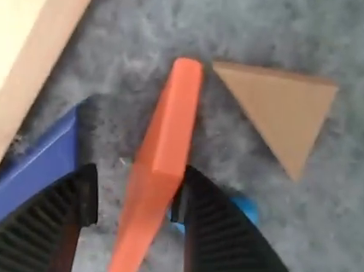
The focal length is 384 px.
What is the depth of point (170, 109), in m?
0.10
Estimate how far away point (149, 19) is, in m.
0.11
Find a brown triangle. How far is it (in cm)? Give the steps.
Pixel: (281, 108)
Endpoints: (252, 123), (317, 77)
Apparent size = √((317 − 252)² + (123 − 77)²) = 80 px
True size ≈ 2.3 cm
Depth = focal length × true size ÷ apparent size = 384 × 2.3 ÷ 80 = 11.0 cm
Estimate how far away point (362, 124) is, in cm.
12.4
